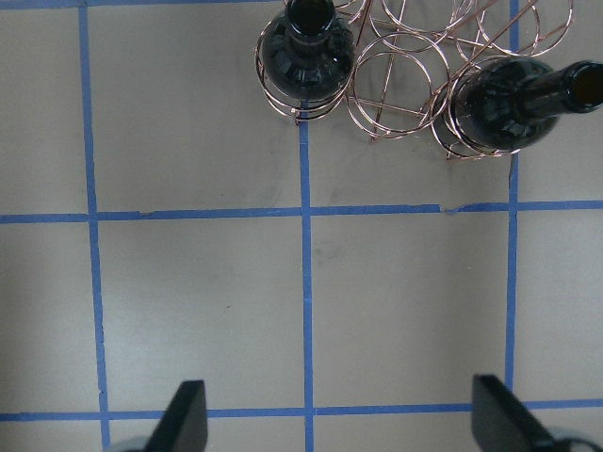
In the gripper's forward direction, the gap from the tips to the bottle seen at (308, 42) measures 10 cm.
Measured sideways from the fingers, the position of the bottle seen at (308, 42) is 1 cm left.
